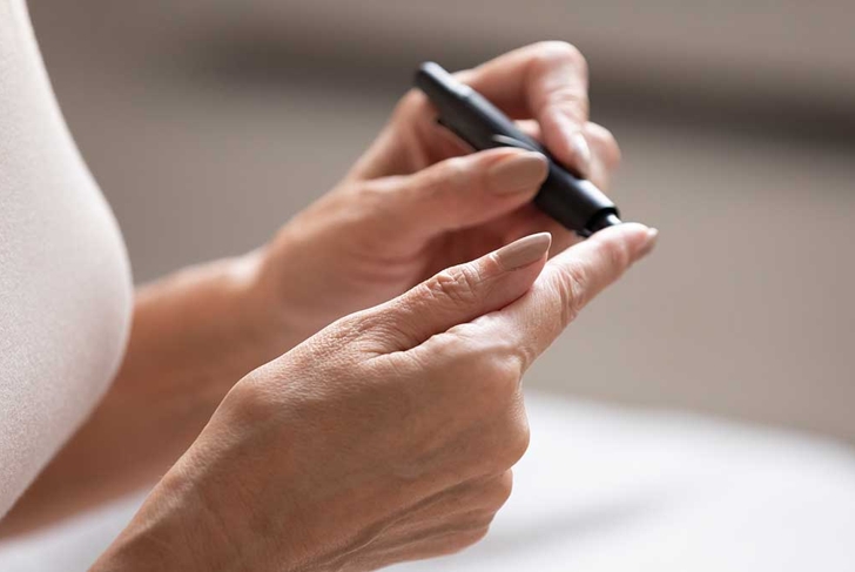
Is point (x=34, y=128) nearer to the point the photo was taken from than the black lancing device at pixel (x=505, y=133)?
Yes

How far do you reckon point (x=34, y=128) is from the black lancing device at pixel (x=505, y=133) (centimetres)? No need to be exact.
It's about 17 cm.

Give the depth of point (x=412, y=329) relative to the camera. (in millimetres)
About 463 mm from the camera.

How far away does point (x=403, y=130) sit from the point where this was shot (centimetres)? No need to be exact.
Around 66 cm.

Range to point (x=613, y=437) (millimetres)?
Looks like 693 mm.

